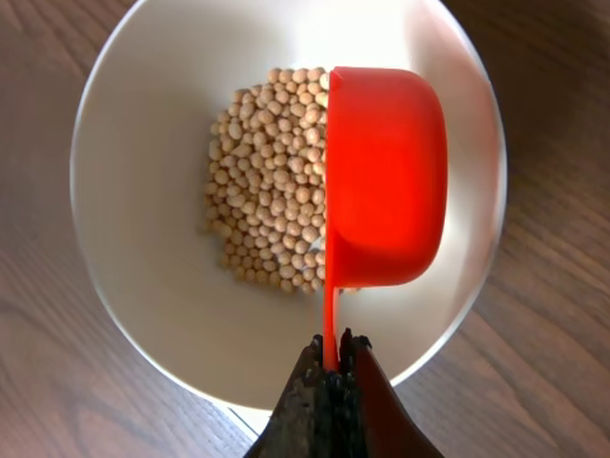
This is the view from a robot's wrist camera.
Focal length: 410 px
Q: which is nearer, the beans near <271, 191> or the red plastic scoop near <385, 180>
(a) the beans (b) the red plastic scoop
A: (b) the red plastic scoop
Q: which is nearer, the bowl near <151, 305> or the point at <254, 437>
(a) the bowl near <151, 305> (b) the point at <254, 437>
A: (a) the bowl near <151, 305>
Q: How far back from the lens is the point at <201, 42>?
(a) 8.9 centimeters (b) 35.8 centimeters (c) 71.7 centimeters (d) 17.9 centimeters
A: (d) 17.9 centimeters
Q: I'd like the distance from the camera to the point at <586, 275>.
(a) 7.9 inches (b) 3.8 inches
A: (a) 7.9 inches
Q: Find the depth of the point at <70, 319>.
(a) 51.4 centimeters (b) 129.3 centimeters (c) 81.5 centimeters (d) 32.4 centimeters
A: (d) 32.4 centimeters
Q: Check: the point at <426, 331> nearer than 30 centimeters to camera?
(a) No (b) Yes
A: (b) Yes
